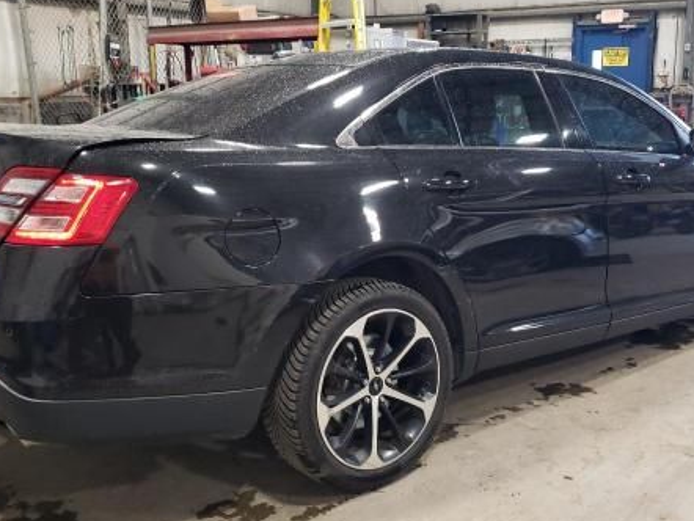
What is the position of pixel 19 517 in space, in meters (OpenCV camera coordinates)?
(-0.94, 0.74, 2.21)

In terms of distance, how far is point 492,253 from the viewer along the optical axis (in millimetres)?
2485

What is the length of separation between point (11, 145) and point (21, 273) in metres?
0.37

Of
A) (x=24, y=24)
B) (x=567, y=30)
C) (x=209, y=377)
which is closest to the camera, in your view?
(x=209, y=377)

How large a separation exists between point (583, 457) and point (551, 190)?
909mm

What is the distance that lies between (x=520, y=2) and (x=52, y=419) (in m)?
11.3

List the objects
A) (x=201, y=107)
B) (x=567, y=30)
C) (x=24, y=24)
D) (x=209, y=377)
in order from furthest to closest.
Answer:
(x=567, y=30) → (x=24, y=24) → (x=201, y=107) → (x=209, y=377)

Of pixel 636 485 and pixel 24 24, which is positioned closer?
pixel 636 485

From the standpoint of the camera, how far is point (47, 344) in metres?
1.79

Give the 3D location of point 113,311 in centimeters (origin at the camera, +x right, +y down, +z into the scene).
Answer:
(-55, 12, 182)

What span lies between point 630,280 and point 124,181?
204 centimetres

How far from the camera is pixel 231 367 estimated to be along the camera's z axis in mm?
1983

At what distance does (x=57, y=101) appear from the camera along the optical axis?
340 inches

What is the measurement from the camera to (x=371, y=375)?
2254 mm

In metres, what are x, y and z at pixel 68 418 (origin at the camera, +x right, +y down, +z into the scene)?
(-0.67, 0.38, 1.84)

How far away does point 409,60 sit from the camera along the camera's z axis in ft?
8.19

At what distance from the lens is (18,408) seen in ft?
6.00

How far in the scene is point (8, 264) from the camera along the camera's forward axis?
182cm

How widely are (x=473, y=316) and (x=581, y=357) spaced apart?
119 centimetres

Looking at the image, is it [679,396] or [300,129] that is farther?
[679,396]

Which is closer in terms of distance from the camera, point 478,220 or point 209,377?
point 209,377

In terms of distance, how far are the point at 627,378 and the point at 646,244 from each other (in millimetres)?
590

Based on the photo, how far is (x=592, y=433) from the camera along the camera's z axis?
2.67 metres
